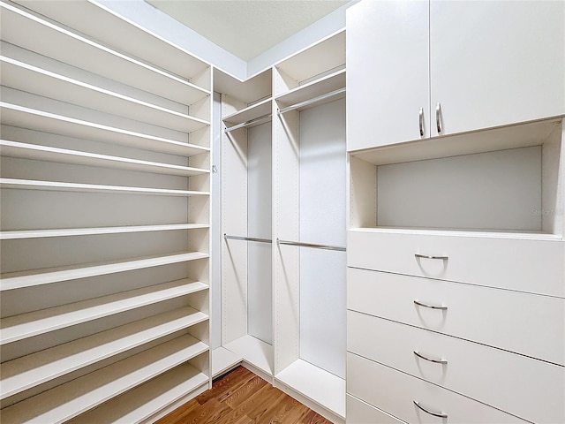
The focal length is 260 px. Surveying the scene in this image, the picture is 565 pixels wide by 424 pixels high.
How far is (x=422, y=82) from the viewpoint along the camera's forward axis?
117 centimetres

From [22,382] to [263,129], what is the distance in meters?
2.16

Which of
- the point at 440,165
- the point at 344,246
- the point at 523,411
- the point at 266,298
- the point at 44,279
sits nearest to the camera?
the point at 523,411

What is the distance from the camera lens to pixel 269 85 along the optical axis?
7.02ft

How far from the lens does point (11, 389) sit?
3.60ft

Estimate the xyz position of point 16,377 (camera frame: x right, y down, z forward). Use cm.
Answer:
(-123, 76, 118)

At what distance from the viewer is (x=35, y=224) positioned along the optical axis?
139cm

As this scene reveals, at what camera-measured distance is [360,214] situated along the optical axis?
1.51m

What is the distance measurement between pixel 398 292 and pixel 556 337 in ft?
1.74

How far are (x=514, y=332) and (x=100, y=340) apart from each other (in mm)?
2054

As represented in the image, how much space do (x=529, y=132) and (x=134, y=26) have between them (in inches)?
79.8

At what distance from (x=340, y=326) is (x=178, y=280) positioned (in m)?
1.27

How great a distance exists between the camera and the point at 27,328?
1191mm

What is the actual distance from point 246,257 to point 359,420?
148cm

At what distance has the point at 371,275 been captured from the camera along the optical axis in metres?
1.33

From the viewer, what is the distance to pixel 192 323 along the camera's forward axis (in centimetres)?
171

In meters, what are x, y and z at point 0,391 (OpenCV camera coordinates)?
(-1.19, 0.75, 1.08)

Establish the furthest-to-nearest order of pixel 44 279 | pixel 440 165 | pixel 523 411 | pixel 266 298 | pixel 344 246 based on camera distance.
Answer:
pixel 266 298 > pixel 344 246 > pixel 440 165 > pixel 44 279 > pixel 523 411

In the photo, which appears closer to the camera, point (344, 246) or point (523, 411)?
point (523, 411)

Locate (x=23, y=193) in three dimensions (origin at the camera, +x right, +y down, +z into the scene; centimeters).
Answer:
(-137, -10, 135)

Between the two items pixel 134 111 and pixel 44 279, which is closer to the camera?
pixel 44 279

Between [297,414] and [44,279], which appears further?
[297,414]

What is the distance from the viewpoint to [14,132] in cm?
132
